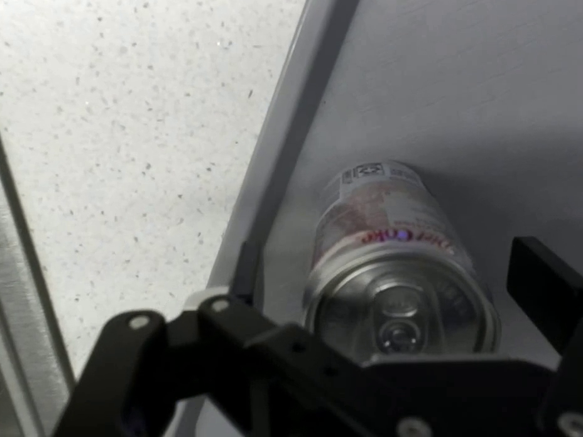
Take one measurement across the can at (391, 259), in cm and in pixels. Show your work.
Real size ≈ 4.5 cm
Endpoints: (311, 266), (467, 254)
Size in the image = sqrt((467 - 311)^2 + (266 - 254)^2) = 156 px
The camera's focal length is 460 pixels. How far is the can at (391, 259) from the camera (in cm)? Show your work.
Distance = focal length * real size / size in the image = 460 * 4.5 / 156 = 13.3 cm
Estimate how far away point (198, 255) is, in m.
0.25
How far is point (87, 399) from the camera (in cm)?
8.2
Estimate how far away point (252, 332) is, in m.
0.10
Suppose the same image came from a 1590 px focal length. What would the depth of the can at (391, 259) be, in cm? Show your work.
Distance = focal length * real size / size in the image = 1590 * 4.5 / 156 = 45.9 cm
